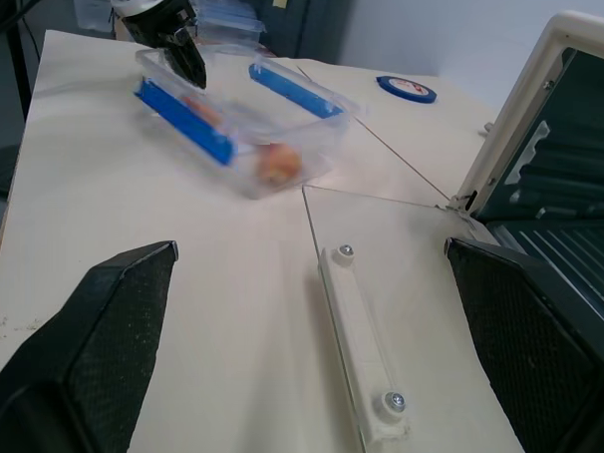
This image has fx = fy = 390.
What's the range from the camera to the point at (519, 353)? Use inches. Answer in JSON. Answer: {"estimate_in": 2.8}
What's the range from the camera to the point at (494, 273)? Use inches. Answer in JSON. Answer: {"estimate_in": 3.2}
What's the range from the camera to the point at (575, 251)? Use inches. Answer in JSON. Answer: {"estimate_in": 12.6}
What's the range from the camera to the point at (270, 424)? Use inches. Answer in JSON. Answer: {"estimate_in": 7.4}
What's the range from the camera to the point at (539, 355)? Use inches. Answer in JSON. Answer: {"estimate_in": 2.6}
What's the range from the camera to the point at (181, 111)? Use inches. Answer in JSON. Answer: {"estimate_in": 14.0}
